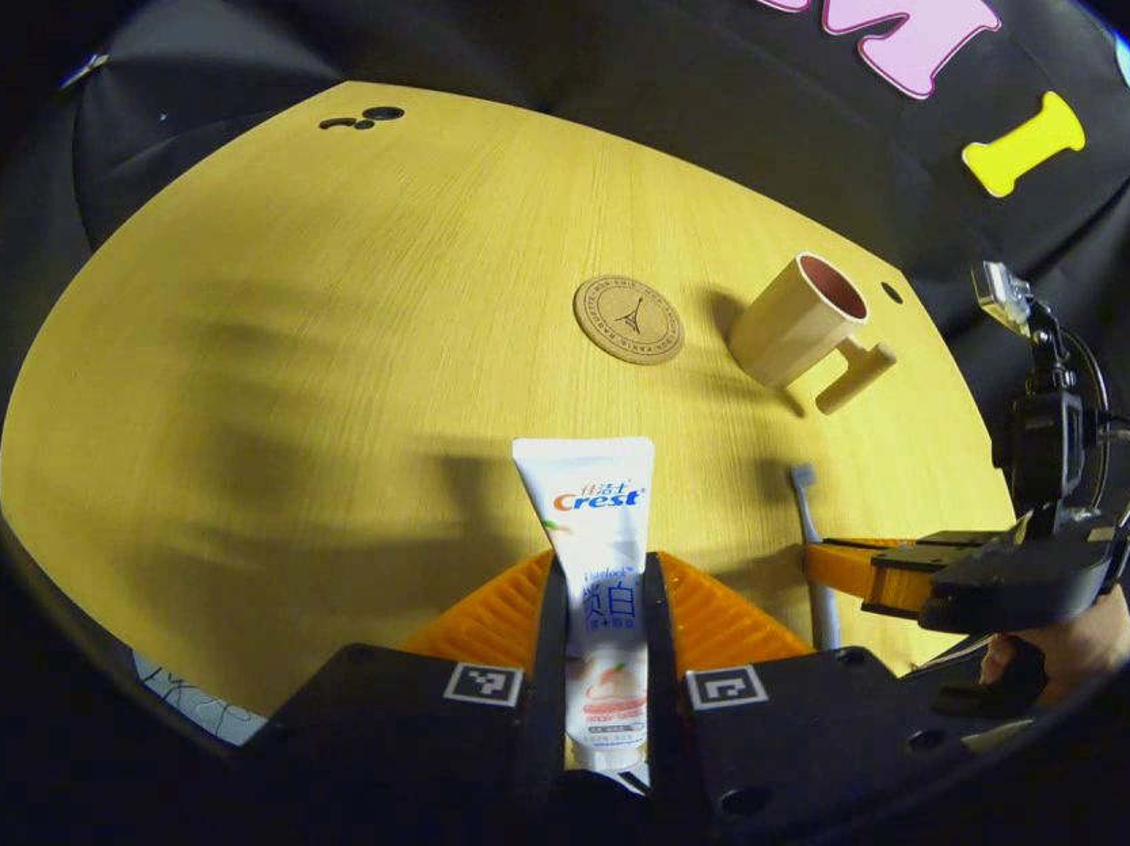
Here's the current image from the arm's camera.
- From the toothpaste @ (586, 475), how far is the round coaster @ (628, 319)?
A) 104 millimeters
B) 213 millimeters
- B) 213 millimeters
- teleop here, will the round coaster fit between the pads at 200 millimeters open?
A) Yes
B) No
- A) Yes
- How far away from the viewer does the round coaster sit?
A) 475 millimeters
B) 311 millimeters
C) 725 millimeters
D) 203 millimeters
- B) 311 millimeters
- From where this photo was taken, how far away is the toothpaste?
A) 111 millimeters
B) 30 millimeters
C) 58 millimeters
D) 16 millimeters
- A) 111 millimeters
